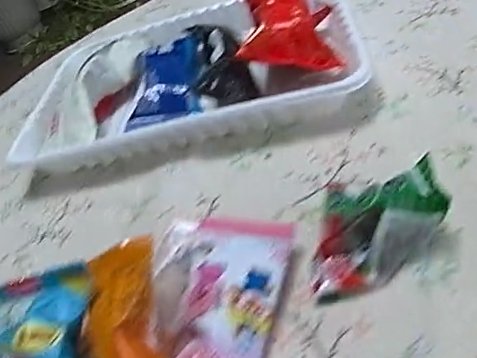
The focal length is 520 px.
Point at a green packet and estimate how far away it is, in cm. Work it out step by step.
Location: (373, 227)
Endpoints: (364, 188), (391, 277)
Apparent size = sqrt((391 - 364)^2 + (277 - 188)^2) = 93 px
Physical size ≈ 4.3 cm
Distance from the camera = focal length * physical size / apparent size = 520 * 4.3 / 93 = 24.0 cm
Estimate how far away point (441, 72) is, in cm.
31.0
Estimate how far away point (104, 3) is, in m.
2.12
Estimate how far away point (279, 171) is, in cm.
30.7
